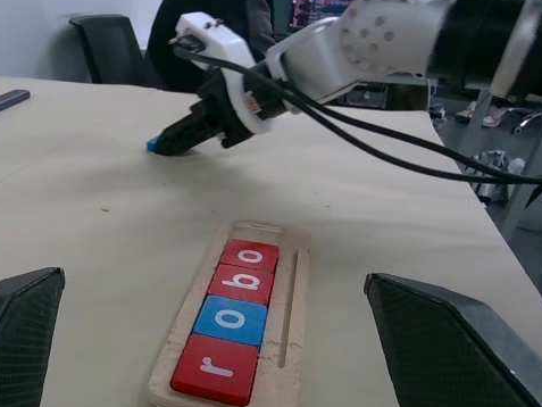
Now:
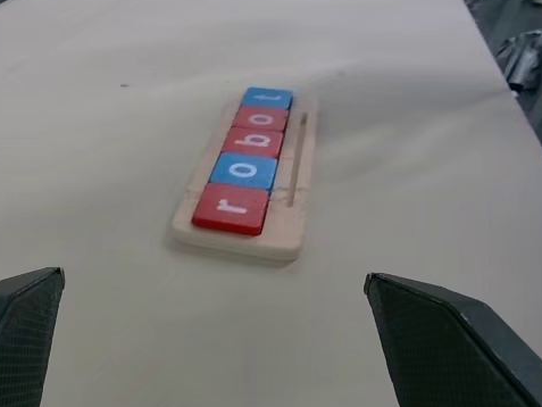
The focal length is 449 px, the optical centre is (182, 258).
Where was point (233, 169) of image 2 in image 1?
[219, 317]
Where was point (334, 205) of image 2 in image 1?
[330, 363]
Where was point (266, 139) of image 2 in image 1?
[255, 280]
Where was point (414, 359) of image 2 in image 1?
on the gripper
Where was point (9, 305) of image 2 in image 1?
on the gripper
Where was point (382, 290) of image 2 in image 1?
on the gripper
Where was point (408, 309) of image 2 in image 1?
on the gripper
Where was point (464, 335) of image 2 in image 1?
on the gripper
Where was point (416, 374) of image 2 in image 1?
on the gripper
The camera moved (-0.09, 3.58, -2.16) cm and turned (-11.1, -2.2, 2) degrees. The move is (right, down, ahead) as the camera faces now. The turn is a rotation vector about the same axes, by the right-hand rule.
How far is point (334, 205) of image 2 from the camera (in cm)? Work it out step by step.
Same point in image 1: (330, 363)
Lens distortion: small
Corrected for the turn = (330, 363) rotated by (11.1, 2.2, -2) degrees = (348, 270)
Disparity in y = 270 - 205 = 65 px
Pixels from centre = 270 - 258 = 12 px
Depth = (focal length · move down - pixels from centre · move ahead) / disparity = (449 · 3.58 - 12 · (-2.16)) / 65 = (1607.42 - (-25.92)) / 65 = 1633.34 / 65 = 25.1 cm
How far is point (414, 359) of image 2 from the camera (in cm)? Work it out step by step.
Same point in image 1: it moves with the camera, so can't triangulate
Estimated depth ≈ 8.3 cm
